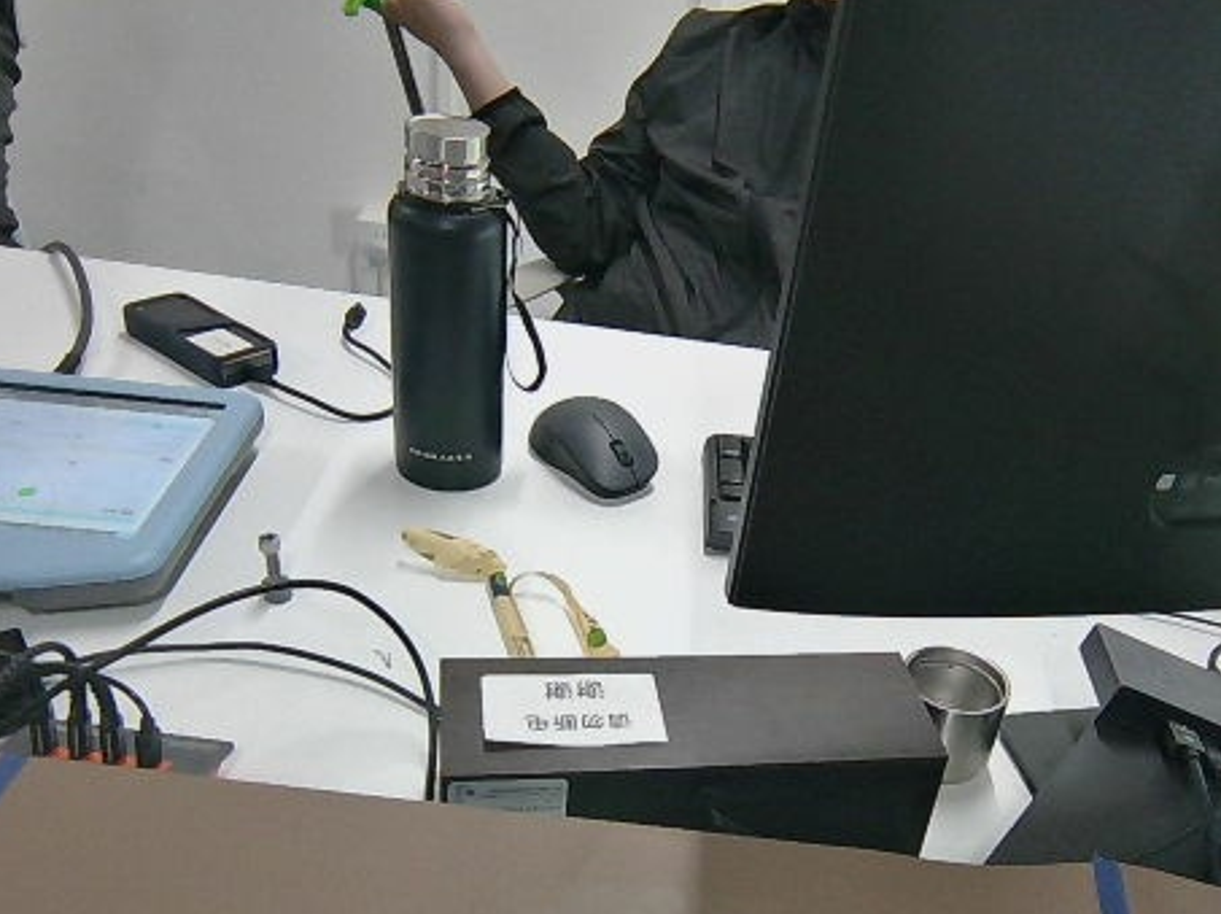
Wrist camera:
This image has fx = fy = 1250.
**Before I go further, how long is the black bottle? Report lengths in cm.**
Measured along its longest side, the black bottle is about 22.9 cm.

**How wide is the black bottle from the gripper's point of view? Report lengths in cm.**
The black bottle is roughly 6.7 cm across.

**The black bottle at (446, 208) from the monitor at (1141, 244), distance? Report lengths in cm.**
Straight-line distance, the black bottle at (446, 208) to the monitor at (1141, 244): 43.8 cm.

**Which object, the monitor at (1141, 244) or the black bottle, has more distance to the camera?**
Ranking the monitor at (1141, 244) and the black bottle by depth, the farther comes out as the black bottle.

